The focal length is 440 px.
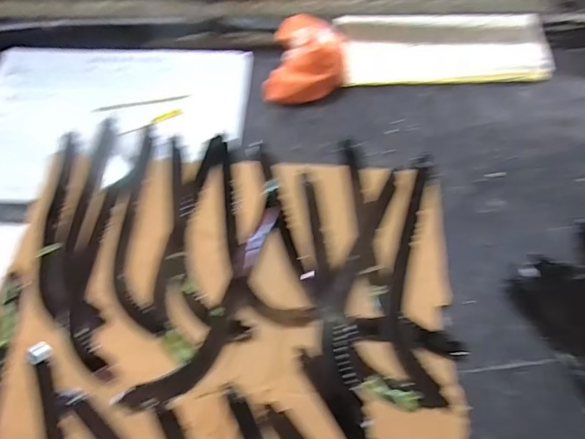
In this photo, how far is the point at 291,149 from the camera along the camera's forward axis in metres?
0.425

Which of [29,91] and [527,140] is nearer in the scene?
[527,140]

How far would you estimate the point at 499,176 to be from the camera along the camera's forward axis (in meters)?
0.402

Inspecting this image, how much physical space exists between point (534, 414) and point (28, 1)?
0.639m

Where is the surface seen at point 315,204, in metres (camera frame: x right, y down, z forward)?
(0.020, -0.013, 0.386)

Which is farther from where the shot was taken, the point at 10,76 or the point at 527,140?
the point at 10,76

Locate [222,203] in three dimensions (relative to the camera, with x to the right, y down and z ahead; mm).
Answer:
(-64, -14, 395)

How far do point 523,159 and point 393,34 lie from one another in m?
0.205

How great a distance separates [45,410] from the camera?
0.311 metres

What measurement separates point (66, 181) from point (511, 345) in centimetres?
40.8

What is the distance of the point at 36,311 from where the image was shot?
0.350m

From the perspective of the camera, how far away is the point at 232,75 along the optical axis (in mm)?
496

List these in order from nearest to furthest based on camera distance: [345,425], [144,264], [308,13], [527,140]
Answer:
[345,425], [144,264], [527,140], [308,13]

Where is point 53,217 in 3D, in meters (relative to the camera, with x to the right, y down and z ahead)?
(-0.218, -0.002, 0.396)

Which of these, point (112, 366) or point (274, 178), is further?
point (274, 178)

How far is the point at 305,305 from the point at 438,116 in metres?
0.240

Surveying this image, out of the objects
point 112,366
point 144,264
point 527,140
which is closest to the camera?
point 112,366

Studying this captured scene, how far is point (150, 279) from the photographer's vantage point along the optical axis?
363 mm

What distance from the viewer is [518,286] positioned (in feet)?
1.099

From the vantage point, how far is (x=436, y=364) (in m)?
0.313

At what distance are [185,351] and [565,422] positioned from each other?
0.268m

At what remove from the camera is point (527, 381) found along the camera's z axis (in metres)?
0.306

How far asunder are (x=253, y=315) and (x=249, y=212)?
0.093 m
